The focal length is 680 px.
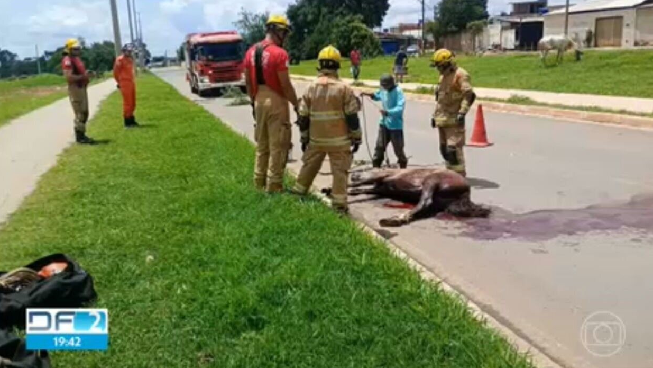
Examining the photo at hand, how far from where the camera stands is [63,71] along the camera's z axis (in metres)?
12.9

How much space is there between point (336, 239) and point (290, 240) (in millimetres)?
385

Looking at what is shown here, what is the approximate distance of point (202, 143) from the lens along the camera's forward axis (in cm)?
1206

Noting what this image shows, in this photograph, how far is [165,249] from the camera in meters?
5.62

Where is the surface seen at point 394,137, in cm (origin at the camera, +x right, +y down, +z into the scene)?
(88, -59, 877)

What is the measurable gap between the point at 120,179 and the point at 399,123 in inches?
147

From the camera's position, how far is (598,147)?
1086 cm

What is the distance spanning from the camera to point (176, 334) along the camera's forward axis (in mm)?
3940

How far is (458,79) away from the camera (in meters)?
7.85

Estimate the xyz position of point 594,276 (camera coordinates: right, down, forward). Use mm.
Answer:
(1954, 674, 4964)

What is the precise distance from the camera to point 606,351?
3795 millimetres

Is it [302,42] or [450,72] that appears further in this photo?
[302,42]

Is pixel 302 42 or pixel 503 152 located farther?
pixel 302 42

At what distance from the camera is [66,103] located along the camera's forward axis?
28.7 metres

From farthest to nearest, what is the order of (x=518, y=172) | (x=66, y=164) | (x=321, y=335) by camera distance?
(x=66, y=164) → (x=518, y=172) → (x=321, y=335)

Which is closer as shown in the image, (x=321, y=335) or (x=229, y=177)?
(x=321, y=335)

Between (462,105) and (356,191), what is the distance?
1.58 m

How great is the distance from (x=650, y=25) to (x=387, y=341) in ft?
142

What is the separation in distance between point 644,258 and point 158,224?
4.23m

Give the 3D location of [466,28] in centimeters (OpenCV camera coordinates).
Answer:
(1310, -1454, 6396)

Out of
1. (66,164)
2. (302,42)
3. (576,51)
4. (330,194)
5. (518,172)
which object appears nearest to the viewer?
(330,194)

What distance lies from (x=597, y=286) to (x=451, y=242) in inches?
59.8

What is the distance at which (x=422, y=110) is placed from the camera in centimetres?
1876
